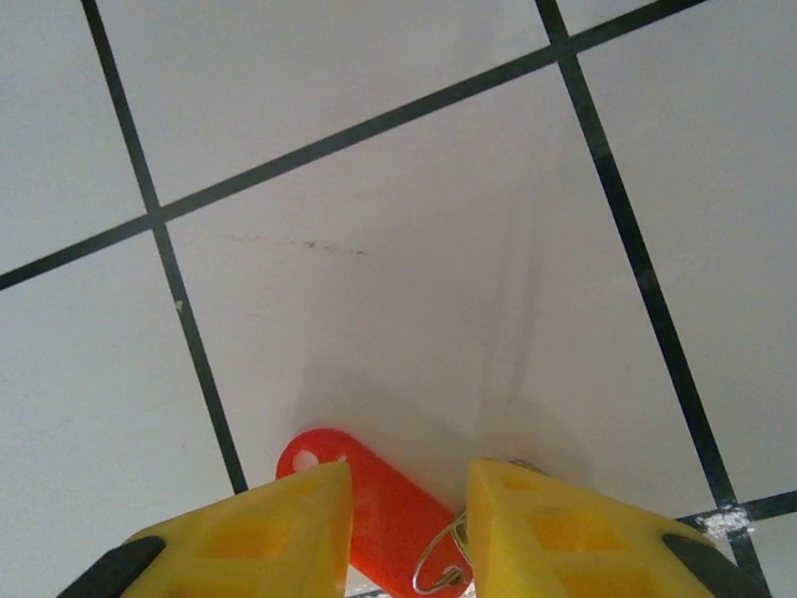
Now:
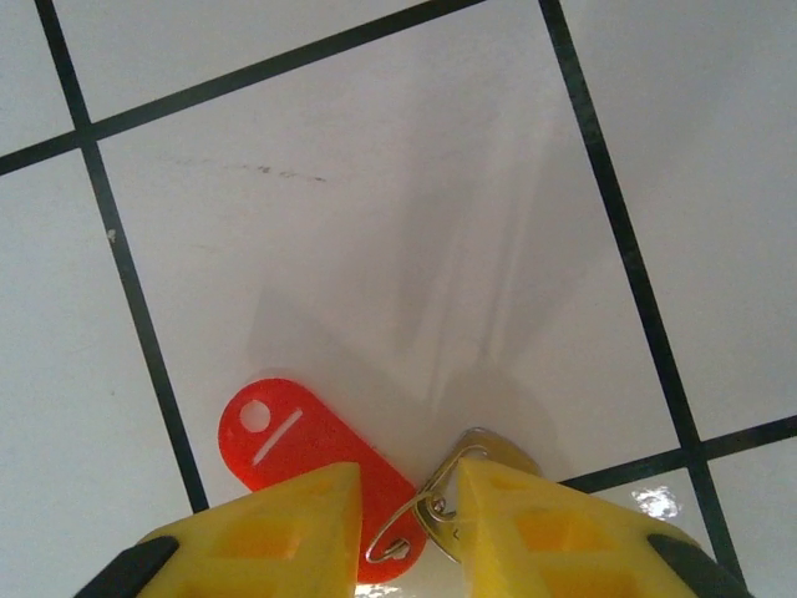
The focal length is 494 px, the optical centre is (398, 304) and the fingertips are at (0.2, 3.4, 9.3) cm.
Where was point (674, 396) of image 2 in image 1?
[704, 444]
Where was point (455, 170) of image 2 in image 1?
[484, 238]
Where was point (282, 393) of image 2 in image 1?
[329, 441]
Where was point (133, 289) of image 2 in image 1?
[198, 353]
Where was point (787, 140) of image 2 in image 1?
out of view
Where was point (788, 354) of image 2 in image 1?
out of view
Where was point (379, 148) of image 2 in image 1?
[413, 222]
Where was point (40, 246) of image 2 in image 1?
[119, 315]
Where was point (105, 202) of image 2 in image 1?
[173, 276]
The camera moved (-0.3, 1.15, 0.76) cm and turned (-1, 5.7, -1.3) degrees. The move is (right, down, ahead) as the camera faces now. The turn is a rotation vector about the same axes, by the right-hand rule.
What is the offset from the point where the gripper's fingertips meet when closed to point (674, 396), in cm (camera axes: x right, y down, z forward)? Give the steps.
Same point in image 1: (704, 444)
Lens distortion: small
Without the rotation = (704, 444) rotated by (1, -5.7, 1.3) degrees = (636, 434)
Disparity in x = 636 − 674 = -38 px
Pixels from centre = 636 − 398 = 238 px
Depth = (focal length × move right − pixels from centre × move ahead) / disparity = (494 × (-0.3) − 238 × 0.76) / (-38) = (-148.2 − 180.88) / (-38) = -329.08 / (-38) = 8.7 cm
Right of the camera = (x − centre x) × depth / focal length = (674 − 398) × 8.7 / 494 = 4.9 cm
Down from the camera = (y − centre y) × depth / focal length = (396 − 304) × 8.7 / 494 = 1.6 cm
From the fingertips = (right, down, depth) − fingertips = (4.9, 1.6, 8.7) − (0.2, 3.4, 9.3) = (4.7, -1.8, -0.6) cm
Would the fingertips close on that exact spot? maybe
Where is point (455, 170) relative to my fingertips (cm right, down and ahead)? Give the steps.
Same point in image 1: (484, 238)
Lens distortion: small
Without the rotation = (484, 238) rotated by (1, -5.7, 1.3) degrees = (436, 231)
Disparity in y = 231 − 170 = 61 px
Pixels from centre = 231 − 304 = -73 px
Depth = (focal length × move down − pixels from centre × move ahead) / disparity = (494 × 1.15 − (-73) × 0.76) / 61 = (568.1 − (-55.48)) / 61 = 623.58 / 61 = 10.2 cm
Right of the camera = (x − centre x) × depth / focal length = (455 − 398) × 10.2 / 494 = 1.2 cm
Down from the camera = (y − centre y) × depth / focal length = (170 − 304) × 10.2 / 494 = -2.8 cm
From the fingertips = (right, down, depth) − fingertips = (1.2, -2.8, 10.2) − (0.2, 3.4, 9.3) = (1.0, -6.2, 0.9) cm
Would the fingertips close on that exact spot? no
